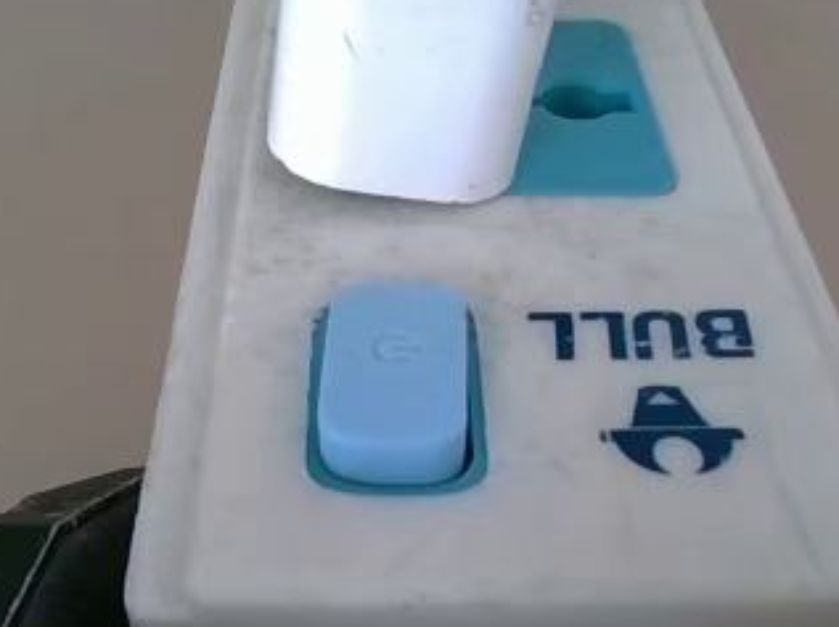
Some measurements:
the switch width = 1.1 cm
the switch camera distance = 7.7 cm
